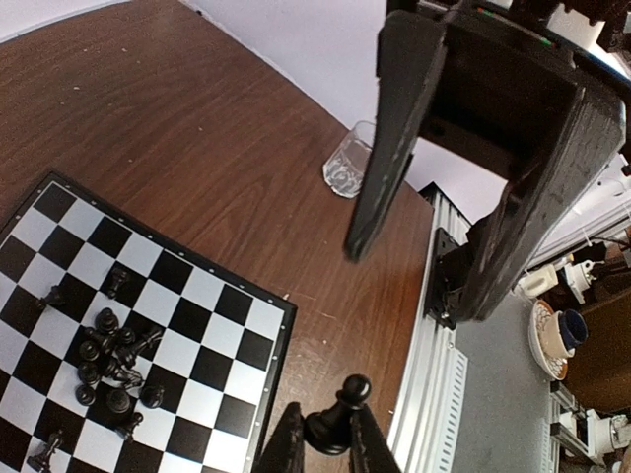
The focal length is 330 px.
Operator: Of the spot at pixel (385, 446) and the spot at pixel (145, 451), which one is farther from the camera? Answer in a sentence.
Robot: Between the spot at pixel (145, 451) and the spot at pixel (385, 446), the object deeper in the scene is the spot at pixel (145, 451).
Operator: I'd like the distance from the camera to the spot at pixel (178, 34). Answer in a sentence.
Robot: The estimated depth of the spot at pixel (178, 34) from the camera is 44.0 cm.
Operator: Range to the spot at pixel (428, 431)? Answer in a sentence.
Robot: Along the camera's viewing axis, the spot at pixel (428, 431) is 36.4 cm out.
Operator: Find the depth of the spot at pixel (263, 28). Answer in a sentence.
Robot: The z-distance from the camera to the spot at pixel (263, 28) is 54.4 cm.
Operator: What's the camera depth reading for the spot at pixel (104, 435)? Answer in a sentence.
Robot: Along the camera's viewing axis, the spot at pixel (104, 435) is 17.6 cm out.
